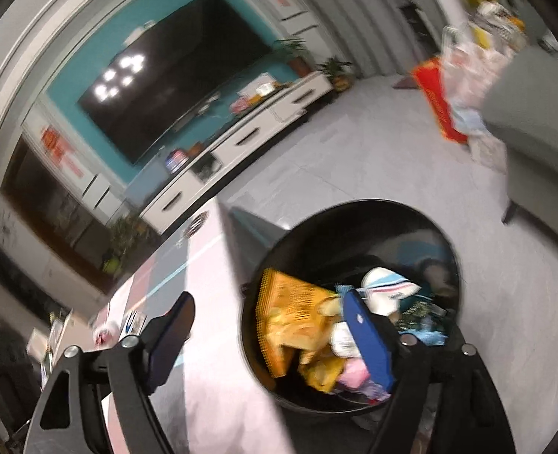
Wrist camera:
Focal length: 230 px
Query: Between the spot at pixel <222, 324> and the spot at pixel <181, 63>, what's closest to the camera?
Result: The spot at pixel <222, 324>.
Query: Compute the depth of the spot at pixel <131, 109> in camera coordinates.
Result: 1.53 m.
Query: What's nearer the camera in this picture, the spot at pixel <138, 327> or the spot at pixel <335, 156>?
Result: The spot at pixel <138, 327>.
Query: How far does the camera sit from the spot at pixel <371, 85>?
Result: 1.72 m.
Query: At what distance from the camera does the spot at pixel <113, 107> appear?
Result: 1.45 m.
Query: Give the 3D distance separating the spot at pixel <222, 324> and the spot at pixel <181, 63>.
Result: 2.11 m.
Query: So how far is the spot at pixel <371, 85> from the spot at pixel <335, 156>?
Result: 1.17 m.
